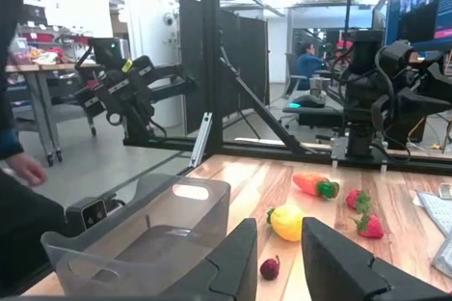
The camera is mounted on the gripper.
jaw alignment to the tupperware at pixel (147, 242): Left 15.3 cm; down 18.6 cm.
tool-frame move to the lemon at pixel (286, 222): Right 3.8 cm; down 14.9 cm; forward 27.2 cm.
